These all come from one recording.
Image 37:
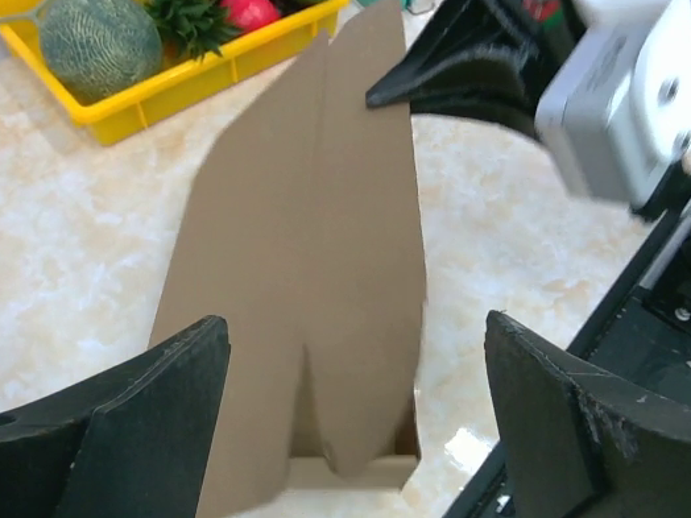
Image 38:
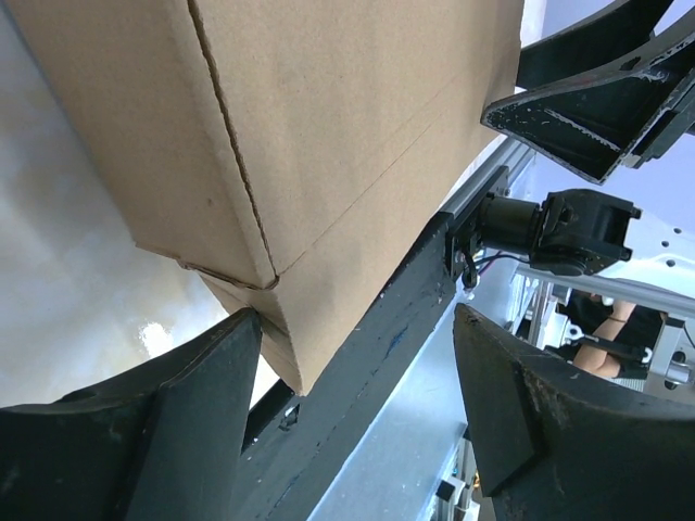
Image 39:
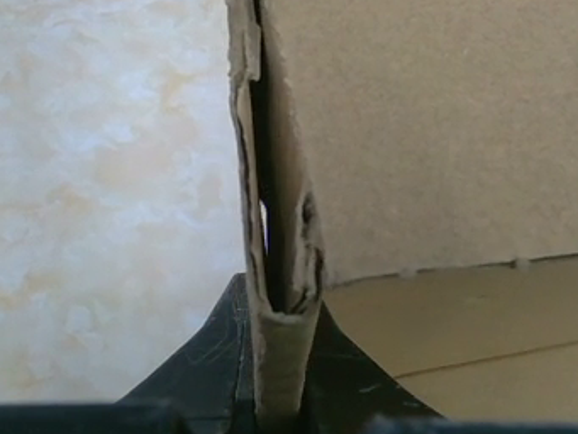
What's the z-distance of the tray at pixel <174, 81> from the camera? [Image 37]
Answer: Roughly 0.550 m from the viewpoint.
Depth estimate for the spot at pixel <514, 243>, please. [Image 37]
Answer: Approximately 0.543 m.
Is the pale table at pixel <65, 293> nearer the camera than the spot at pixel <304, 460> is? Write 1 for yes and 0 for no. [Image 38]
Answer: 1
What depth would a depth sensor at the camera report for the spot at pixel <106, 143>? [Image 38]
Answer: It's roughly 0.116 m from the lens.
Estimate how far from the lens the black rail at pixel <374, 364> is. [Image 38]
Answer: Approximately 0.352 m.
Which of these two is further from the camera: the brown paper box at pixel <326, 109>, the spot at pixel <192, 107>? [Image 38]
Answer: The brown paper box at pixel <326, 109> is deeper.
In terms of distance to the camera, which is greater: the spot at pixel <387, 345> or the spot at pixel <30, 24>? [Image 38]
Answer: Looks like the spot at pixel <387, 345>.
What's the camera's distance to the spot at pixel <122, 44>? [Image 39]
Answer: It's 0.470 m away.
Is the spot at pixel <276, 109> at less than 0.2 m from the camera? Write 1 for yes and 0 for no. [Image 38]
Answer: 1
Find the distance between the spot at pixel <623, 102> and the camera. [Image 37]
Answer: The depth is 0.136 m.
